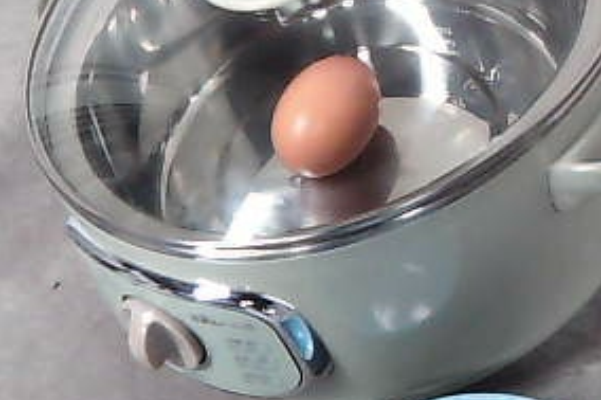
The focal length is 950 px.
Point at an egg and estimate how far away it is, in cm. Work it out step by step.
Location: (324, 113)
Opposite edges: (281, 162), (371, 73)
Span in pixels = √((371 − 281)² + (162 − 73)²) = 127 px
True span ≈ 5.3 cm
Depth = focal length × true span ÷ span in pixels = 950 × 5.3 ÷ 127 = 39.6 cm
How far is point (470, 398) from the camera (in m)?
0.344
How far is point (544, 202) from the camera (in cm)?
31.9
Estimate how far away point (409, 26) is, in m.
0.458
